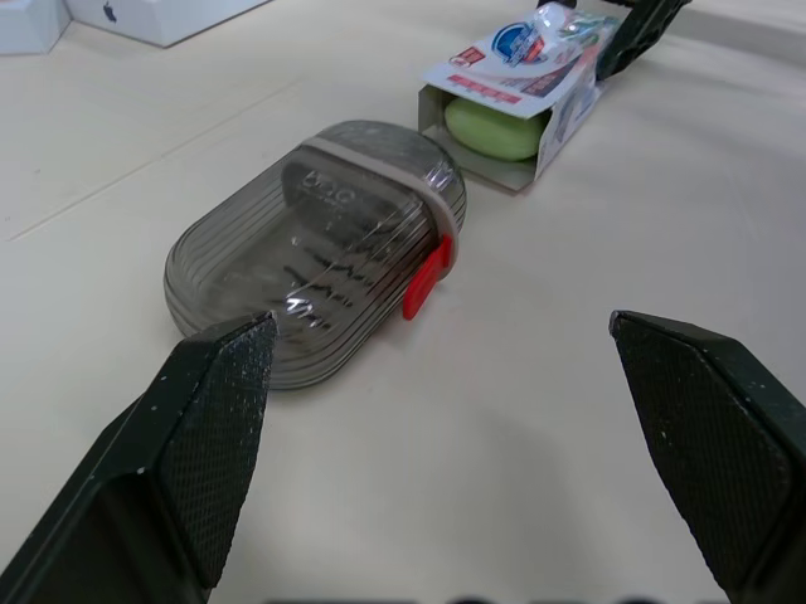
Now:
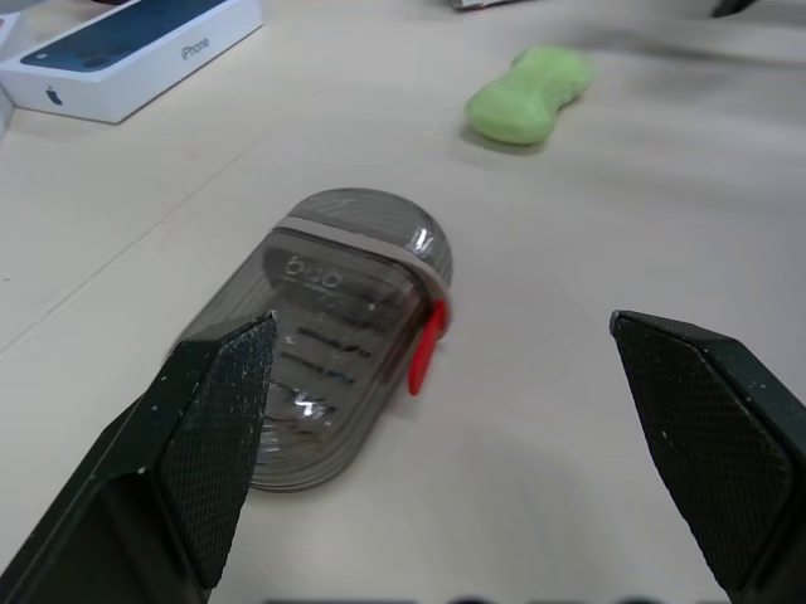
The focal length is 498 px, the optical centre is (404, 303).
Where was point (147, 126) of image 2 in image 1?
[195, 54]
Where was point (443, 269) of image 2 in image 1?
[456, 208]
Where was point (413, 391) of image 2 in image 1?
[407, 317]
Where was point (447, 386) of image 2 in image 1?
[442, 325]
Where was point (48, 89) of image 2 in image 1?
[105, 5]
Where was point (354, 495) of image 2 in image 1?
[334, 406]
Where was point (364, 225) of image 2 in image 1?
[385, 154]
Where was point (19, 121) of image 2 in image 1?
[73, 33]
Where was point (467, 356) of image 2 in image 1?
[467, 301]
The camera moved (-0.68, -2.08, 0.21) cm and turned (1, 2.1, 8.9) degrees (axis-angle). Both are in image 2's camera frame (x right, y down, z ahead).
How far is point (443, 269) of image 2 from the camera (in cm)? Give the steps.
In image 1: (456, 208)
Lens distortion: small
Without the rotation = (456, 208) rotated by (-1, -2.1, -8.9) degrees = (423, 212)
Parallax in y = 212 − 269 = -57 px
Pixels from centre = 212 − 303 = -91 px
Depth = (focal length × move down − pixels from centre × move ahead) / parallax = (498 × (-2.08) − (-91) × 0.21) / (-57) = (-1035.84 − (-19.11)) / (-57) = -1016.73 / (-57) = 17.8 cm
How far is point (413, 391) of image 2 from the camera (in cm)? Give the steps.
In image 1: (407, 317)
Lens distortion: small
Without the rotation = (407, 317) rotated by (-1, -2.1, -8.9) degrees = (392, 326)
Parallax in y = 326 − 391 = -65 px
Pixels from centre = 326 − 303 = 23 px
Depth = (focal length × move down − pixels from centre × move ahead) / parallax = (498 × (-2.08) − 23 × 0.21) / (-65) = (-1035.84 − 4.83) / (-65) = -1040.67 / (-65) = 16.0 cm
